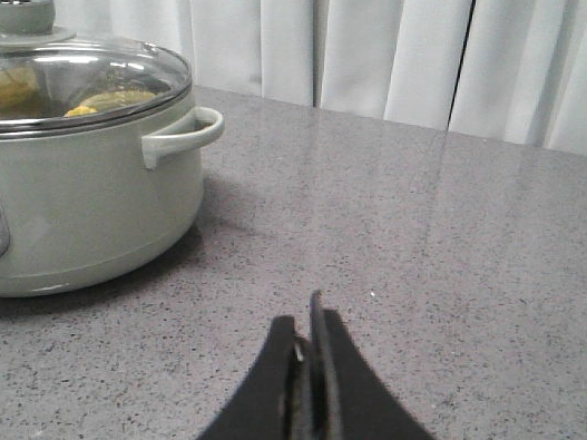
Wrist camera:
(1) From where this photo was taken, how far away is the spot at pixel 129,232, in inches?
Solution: Looks like 15.7 in.
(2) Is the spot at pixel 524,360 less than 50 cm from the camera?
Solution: yes
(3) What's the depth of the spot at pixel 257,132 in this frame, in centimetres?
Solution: About 72.4 cm.
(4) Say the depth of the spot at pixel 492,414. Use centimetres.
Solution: It's about 34.0 cm away.
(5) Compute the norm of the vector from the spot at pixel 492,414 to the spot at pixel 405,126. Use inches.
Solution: Roughly 19.9 in.
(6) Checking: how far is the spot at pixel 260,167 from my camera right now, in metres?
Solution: I'd say 0.629 m.
